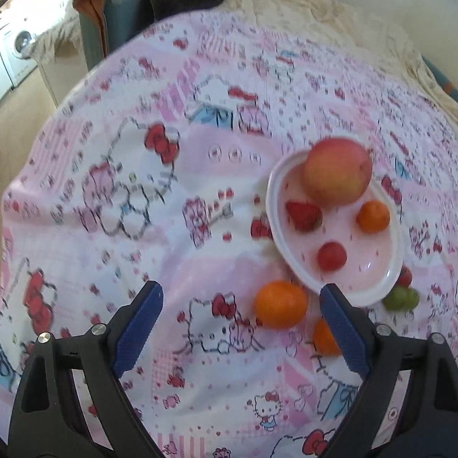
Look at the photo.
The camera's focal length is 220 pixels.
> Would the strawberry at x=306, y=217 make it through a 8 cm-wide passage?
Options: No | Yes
Yes
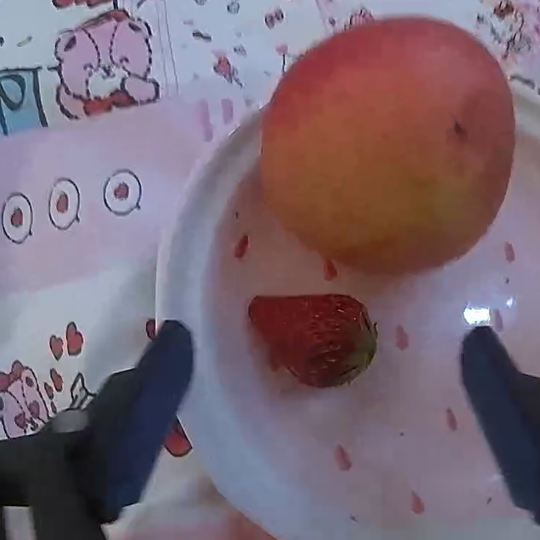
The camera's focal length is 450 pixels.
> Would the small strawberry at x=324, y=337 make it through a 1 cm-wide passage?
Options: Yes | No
No
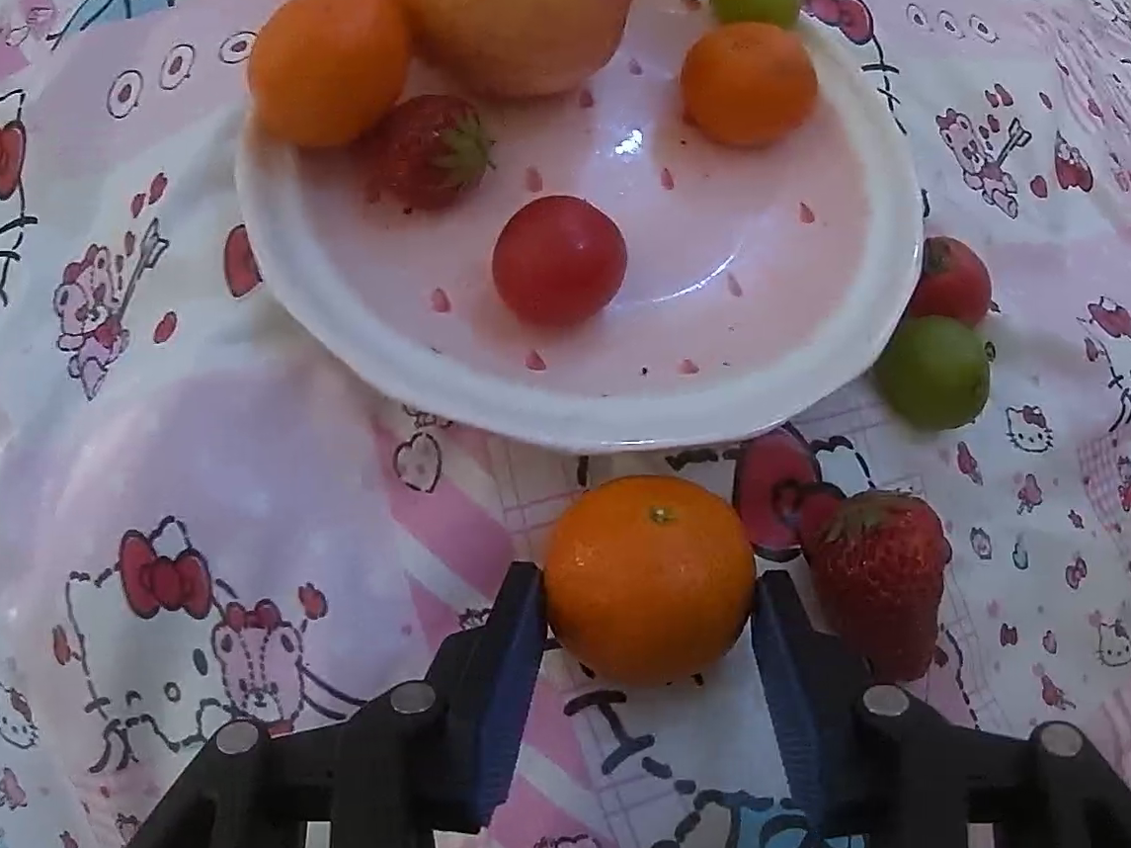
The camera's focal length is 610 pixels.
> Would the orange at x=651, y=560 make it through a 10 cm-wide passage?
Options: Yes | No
Yes
